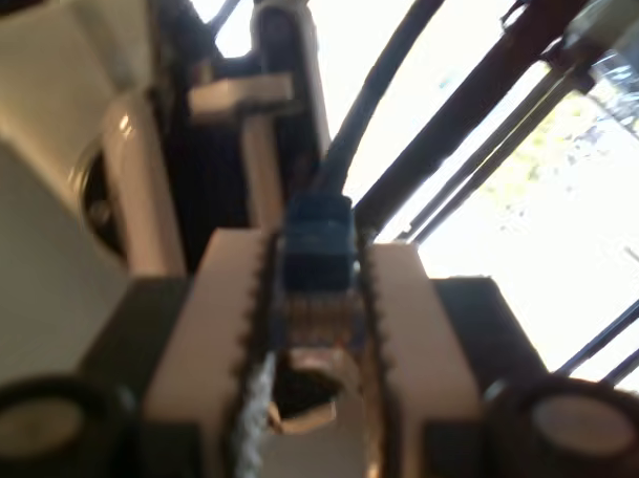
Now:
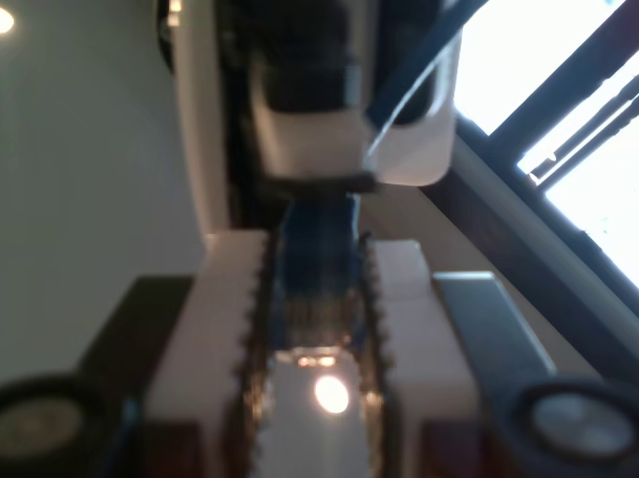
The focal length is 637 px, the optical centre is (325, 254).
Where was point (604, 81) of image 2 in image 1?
[446, 158]
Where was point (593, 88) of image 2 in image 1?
[437, 165]
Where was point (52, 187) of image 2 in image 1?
out of view
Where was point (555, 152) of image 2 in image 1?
[411, 223]
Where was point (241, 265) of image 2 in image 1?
moved
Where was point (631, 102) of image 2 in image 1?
[470, 176]
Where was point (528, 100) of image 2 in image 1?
[382, 177]
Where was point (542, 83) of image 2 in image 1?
[393, 162]
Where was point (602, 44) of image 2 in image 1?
[441, 127]
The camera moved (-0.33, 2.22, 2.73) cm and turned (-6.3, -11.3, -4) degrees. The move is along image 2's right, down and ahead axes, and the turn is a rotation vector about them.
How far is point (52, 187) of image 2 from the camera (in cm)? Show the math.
In image 1: out of view, so can't triangulate
Depth by eye ≈ 142.7 cm
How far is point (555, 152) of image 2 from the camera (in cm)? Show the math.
In image 1: (411, 223)
Lens distortion: small
With the camera's turn undone = (411, 223) rotated by (6.3, 11.3, 4) degrees = (551, 160)
Shift in y = 160 − 152 = 8 px, too small to triangulate
Depth by eye ≈ 232.5 cm
